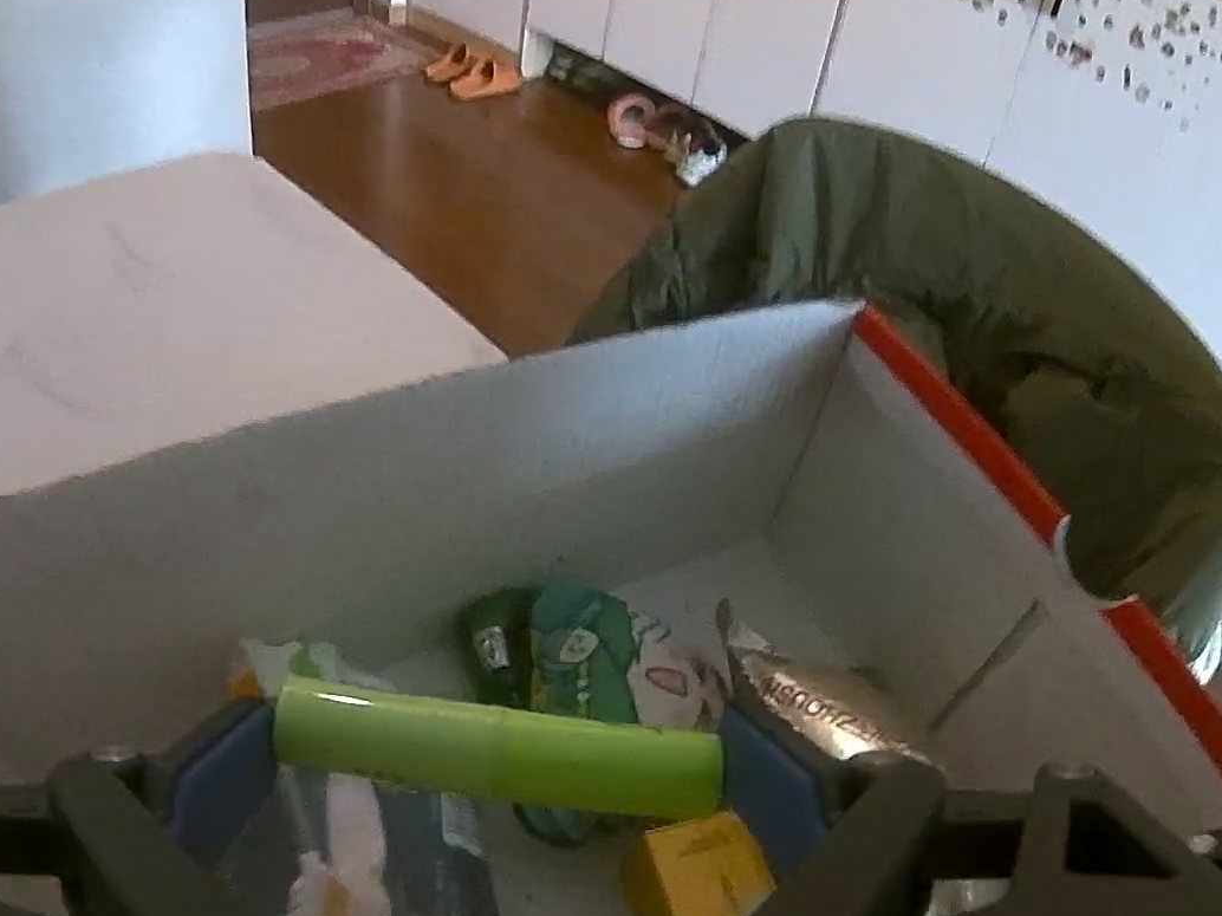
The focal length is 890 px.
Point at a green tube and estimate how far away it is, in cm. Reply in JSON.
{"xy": [401, 738], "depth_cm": 15.1}
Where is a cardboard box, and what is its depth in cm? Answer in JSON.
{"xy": [774, 461], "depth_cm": 29.4}
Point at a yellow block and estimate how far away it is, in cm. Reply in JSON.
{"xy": [696, 877], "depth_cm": 20.6}
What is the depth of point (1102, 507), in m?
0.471
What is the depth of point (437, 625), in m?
0.272
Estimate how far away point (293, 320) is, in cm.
39.1
